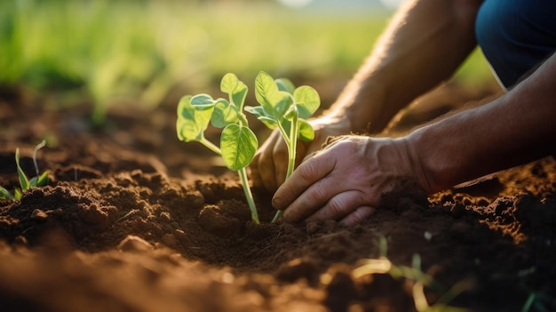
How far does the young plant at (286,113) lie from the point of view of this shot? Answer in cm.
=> 89.6 centimeters.
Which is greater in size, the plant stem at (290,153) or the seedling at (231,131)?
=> The seedling.
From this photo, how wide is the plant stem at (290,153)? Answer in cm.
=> 0.8 centimeters.
